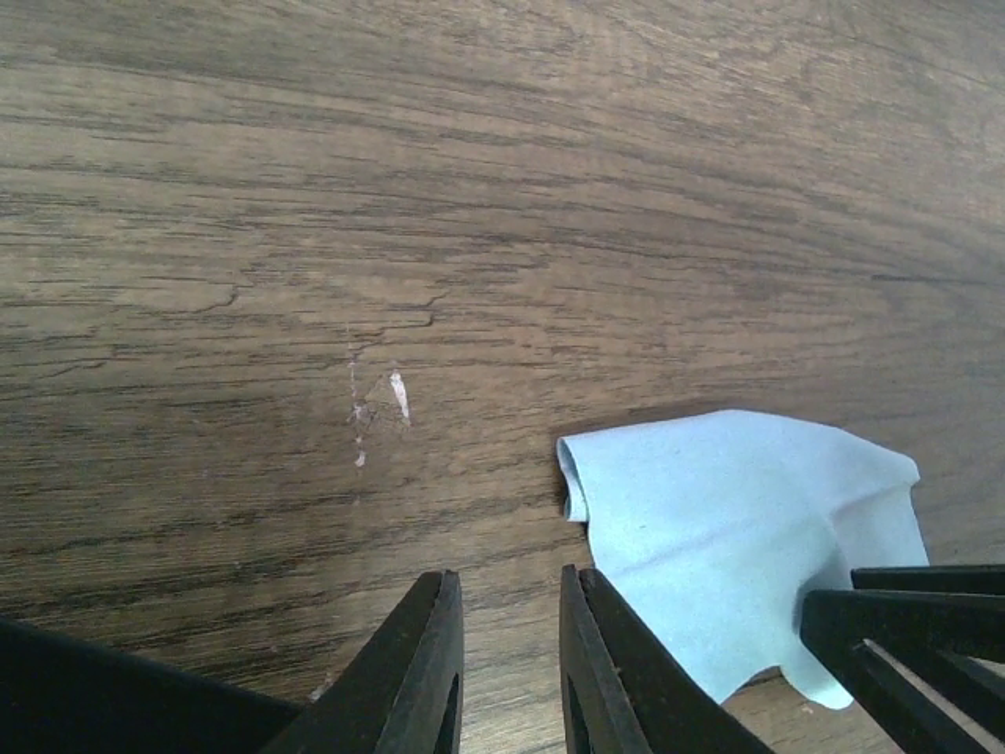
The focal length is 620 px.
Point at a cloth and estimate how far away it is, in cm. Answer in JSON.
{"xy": [719, 514], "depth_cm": 16.7}
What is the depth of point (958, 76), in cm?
29.8
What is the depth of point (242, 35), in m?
0.148
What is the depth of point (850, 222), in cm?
23.3
